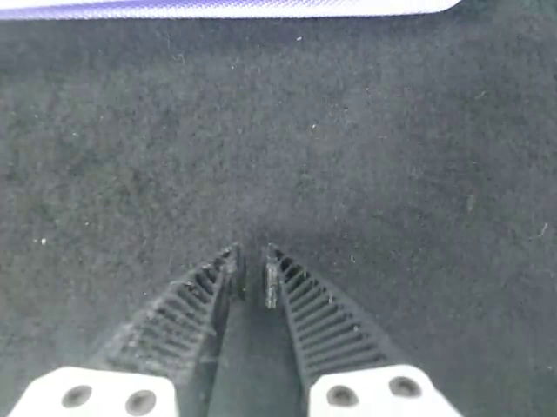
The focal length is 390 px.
Can you tell how far point (145, 269) is from the camera?
(A) 19.6 cm
(B) 13.7 cm
(B)
Can you tell how far point (341, 301) is from the camera?
(A) 4.9 cm
(B) 10.2 cm
(B)
Can you tell how far point (543, 254) is from the camera?
(A) 32.9 cm
(B) 15.1 cm
(B)
Can you tell how far point (70, 137) is from the camera?
(A) 13.6 cm
(B) 6.3 cm
(A)
Can you tell how far point (346, 14) is from the camera?
(A) 29.4 cm
(B) 14.6 cm
(C) 59.1 cm
(D) 7.3 cm
(B)
Can you tell how far point (159, 366) is from the camera?
(A) 15.9 cm
(B) 30.7 cm
(C) 59.0 cm
(D) 8.3 cm
(D)
Report the point-to-point distance between point (70, 137) and point (448, 204).
(A) 36.9 cm
(B) 60.2 cm
(C) 13.8 cm
(D) 22.6 cm
(C)
